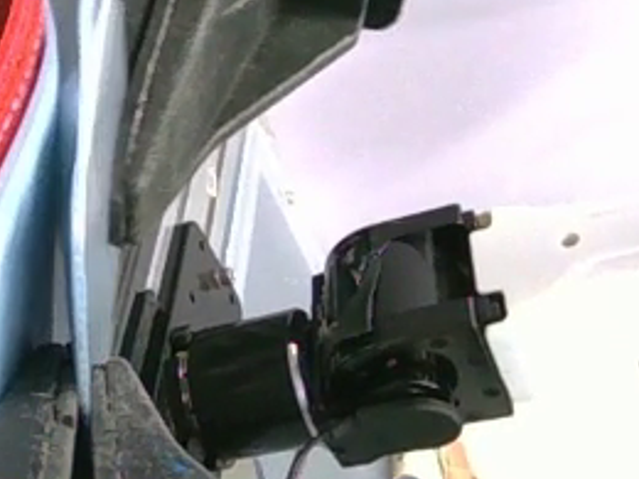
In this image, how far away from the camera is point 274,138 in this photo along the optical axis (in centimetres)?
75.6

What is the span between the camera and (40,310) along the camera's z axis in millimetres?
120

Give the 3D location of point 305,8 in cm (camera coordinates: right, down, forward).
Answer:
(-0.3, -4.3, 20.2)

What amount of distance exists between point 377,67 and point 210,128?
0.55m

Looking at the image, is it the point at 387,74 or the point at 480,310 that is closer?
the point at 480,310

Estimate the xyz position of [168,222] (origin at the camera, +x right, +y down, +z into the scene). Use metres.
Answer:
(-0.079, -0.009, 0.550)

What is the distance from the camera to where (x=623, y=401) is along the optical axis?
290.7cm

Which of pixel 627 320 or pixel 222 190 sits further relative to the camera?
pixel 222 190

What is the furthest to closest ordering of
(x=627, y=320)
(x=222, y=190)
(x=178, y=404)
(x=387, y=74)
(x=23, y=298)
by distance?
(x=387, y=74) → (x=222, y=190) → (x=178, y=404) → (x=627, y=320) → (x=23, y=298)

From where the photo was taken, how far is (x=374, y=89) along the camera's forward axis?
72.8 centimetres

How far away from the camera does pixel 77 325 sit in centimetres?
11.9

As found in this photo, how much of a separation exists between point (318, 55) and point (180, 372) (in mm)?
293

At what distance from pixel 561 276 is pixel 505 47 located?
12.27 inches

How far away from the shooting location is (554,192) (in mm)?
781

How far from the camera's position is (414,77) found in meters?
0.72

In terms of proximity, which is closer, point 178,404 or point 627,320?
point 627,320

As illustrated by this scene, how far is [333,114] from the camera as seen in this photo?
74.1 cm

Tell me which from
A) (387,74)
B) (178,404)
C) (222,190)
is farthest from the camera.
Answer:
(387,74)

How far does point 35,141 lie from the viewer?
4.32 inches

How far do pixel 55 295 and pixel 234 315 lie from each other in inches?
17.63

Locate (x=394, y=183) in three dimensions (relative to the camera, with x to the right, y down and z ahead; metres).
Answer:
(0.049, -0.040, 0.778)

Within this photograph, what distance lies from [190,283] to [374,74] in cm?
25.2

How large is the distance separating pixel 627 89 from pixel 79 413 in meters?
0.65
